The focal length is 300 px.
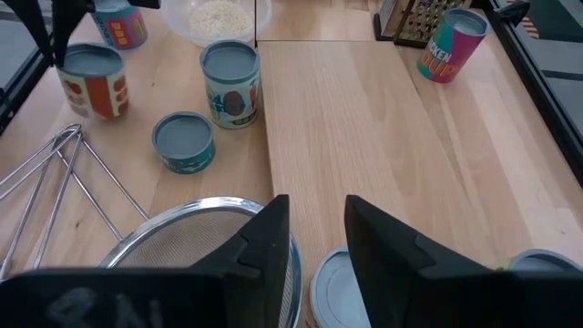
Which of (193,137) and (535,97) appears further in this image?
(535,97)

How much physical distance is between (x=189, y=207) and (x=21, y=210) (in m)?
0.172

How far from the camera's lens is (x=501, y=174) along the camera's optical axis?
0.376 m

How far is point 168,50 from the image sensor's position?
1.446ft

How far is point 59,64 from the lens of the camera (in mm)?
294

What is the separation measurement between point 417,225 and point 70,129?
395 millimetres

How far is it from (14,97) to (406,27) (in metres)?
0.560

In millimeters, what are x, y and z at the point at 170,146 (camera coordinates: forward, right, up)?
(320, -129, 20)

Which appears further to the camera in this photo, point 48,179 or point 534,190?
point 534,190

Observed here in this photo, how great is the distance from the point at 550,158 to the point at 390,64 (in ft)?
0.829

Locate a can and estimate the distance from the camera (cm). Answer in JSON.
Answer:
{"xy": [339, 291], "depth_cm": 19.8}

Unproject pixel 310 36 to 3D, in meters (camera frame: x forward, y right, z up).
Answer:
(0.493, 0.033, 0.212)

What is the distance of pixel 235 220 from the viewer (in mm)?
277

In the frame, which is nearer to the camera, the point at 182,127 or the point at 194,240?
the point at 194,240

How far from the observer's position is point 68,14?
26.6 cm

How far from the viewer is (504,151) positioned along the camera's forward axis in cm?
39.7

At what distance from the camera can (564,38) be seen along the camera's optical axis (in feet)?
7.830

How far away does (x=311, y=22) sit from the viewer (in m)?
0.517
